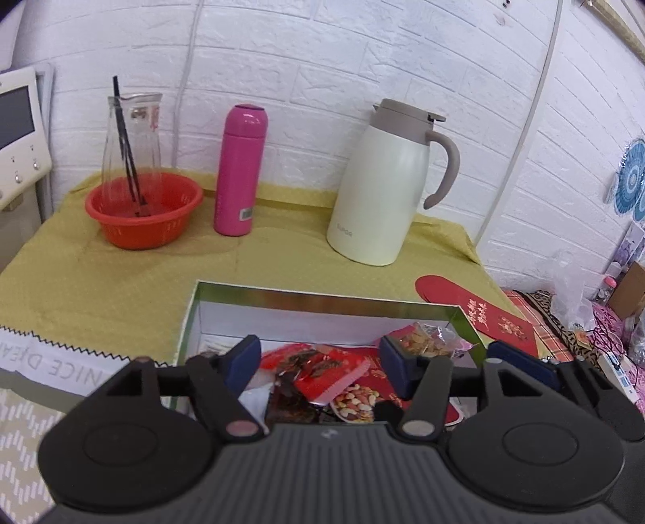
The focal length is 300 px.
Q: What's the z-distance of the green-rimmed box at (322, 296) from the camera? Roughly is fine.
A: Depth: 276 millimeters.
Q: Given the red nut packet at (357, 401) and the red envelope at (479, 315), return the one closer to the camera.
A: The red nut packet, I think.
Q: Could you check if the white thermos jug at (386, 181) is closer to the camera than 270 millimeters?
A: No
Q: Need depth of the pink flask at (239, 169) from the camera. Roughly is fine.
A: About 400 millimeters.
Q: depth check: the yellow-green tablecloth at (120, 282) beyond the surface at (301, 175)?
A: No
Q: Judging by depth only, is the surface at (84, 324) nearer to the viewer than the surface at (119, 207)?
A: Yes
